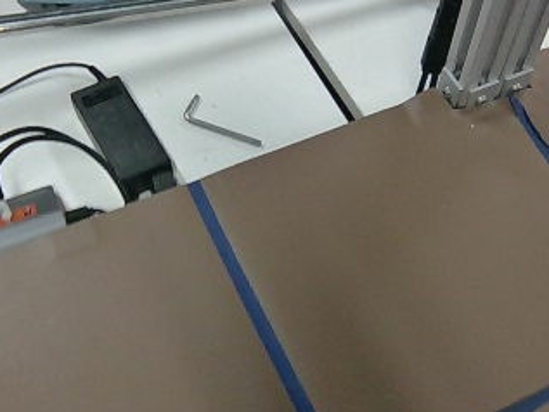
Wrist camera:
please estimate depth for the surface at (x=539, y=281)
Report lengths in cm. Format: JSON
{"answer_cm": 54.5}
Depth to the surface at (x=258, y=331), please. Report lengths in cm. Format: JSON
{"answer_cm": 52.2}
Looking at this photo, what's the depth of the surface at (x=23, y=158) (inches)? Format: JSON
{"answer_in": 27.3}
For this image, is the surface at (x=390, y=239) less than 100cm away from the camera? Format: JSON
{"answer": true}
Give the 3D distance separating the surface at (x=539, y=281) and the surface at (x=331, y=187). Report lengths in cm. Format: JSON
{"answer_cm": 15.8}
